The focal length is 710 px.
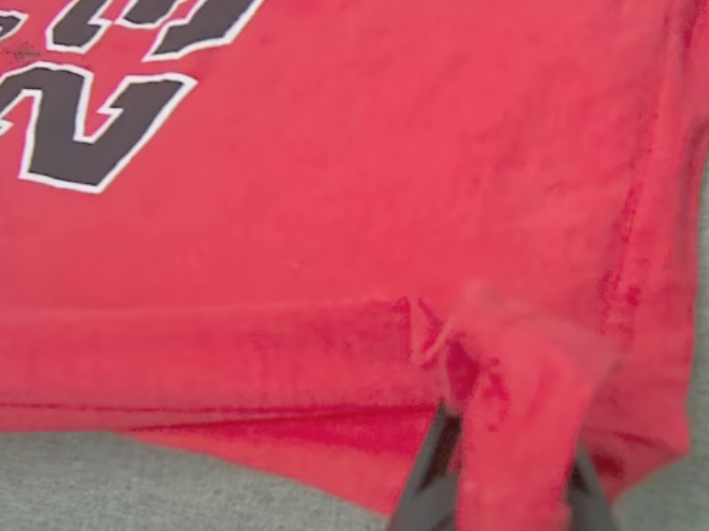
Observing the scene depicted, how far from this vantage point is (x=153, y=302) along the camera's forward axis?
0.179 meters

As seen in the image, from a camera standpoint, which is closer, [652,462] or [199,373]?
[652,462]

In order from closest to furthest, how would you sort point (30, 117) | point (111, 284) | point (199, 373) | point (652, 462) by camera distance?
1. point (652, 462)
2. point (199, 373)
3. point (111, 284)
4. point (30, 117)

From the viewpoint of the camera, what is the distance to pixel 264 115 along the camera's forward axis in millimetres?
199

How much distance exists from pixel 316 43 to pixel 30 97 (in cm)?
9.5

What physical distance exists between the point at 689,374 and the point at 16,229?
17.8 centimetres

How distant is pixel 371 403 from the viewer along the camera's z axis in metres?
0.140

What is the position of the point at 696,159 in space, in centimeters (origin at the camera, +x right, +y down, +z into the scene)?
(7.3, -2.4, 14.5)

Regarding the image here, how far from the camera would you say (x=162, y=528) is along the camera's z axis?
16.1cm

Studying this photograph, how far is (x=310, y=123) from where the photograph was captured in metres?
0.191

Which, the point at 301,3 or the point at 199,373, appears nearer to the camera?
the point at 199,373

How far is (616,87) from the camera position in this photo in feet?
0.523

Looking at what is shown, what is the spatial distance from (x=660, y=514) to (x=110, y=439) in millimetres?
127

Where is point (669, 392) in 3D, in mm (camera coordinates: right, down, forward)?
(59, 23, 124)

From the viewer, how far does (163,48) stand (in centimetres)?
23.2

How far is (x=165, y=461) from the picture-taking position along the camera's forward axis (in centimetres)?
16.9

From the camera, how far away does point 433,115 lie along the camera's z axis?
0.177 m

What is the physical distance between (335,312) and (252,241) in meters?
0.043

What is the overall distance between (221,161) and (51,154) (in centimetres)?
5.8

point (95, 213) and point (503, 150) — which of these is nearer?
point (503, 150)

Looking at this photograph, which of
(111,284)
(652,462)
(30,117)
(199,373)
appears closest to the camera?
(652,462)

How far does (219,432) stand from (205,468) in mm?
11

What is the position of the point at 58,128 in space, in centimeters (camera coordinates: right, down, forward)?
(-8.4, -3.9, 22.9)
